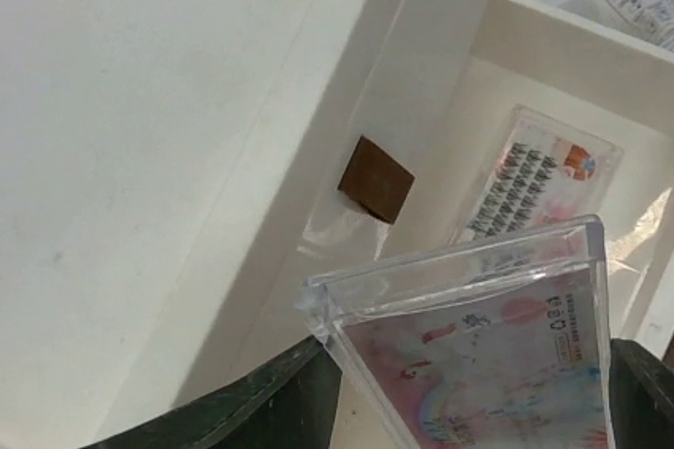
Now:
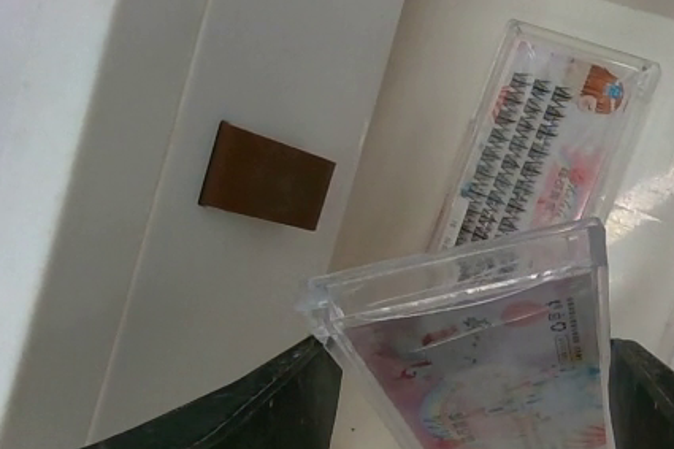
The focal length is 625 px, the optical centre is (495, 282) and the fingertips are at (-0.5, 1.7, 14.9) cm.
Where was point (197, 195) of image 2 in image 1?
[338, 182]
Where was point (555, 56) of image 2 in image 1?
[546, 134]
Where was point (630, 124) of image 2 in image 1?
[597, 190]
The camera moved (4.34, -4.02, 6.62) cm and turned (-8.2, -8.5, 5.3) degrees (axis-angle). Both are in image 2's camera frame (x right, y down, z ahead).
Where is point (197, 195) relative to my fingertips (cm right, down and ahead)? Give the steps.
Same point in image 1: (338, 182)
Lens distortion: small
Without the rotation = (338, 182) rotated by (8.2, 8.5, -5.3) degrees = (418, 102)
Disparity in x = 418 - 197 = 221 px
Pixels from centre = 418 - 495 = -77 px
Depth = (focal length · move right - pixels from centre · move ahead) / disparity = (625 · 4.34 - (-77) · 6.62) / 221 = (2712.5 - (-509.74)) / 221 = 3222.24 / 221 = 14.6 cm
Right of the camera = (x - centre x) · depth / focal length = (197 - 495) · 14.6 / 625 = -7.0 cm
Down from the camera = (y - centre y) · depth / focal length = (195 - 282) · 14.6 / 625 = -2.0 cm
Offset = (right, down, depth) - fingertips = (-7.0, -2.0, 14.6) - (-0.5, 1.7, 14.9) = (-6.5, -3.7, -0.3) cm
Would closing now pinch that exact spot? no
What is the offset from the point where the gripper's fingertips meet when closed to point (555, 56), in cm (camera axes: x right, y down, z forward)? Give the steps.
Same point in image 1: (546, 134)
Lens distortion: small
Without the rotation = (546, 134) rotated by (8.2, 8.5, -5.3) degrees = (627, 22)
Disparity in x = 627 - 555 = 72 px
Pixels from centre = 627 - 495 = 132 px
Depth = (focal length · move right - pixels from centre · move ahead) / disparity = (625 · 4.34 - 132 · 6.62) / 72 = (2712.5 - 873.84) / 72 = 1838.66 / 72 = 25.5 cm
Right of the camera = (x - centre x) · depth / focal length = (555 - 495) · 25.5 / 625 = 2.4 cm
Down from the camera = (y - centre y) · depth / focal length = (56 - 282) · 25.5 / 625 = -9.2 cm
Offset = (right, down, depth) - fingertips = (2.4, -9.2, 25.5) - (-0.5, 1.7, 14.9) = (2.9, -10.9, 10.6) cm
Would closing now pinch that exact spot? no
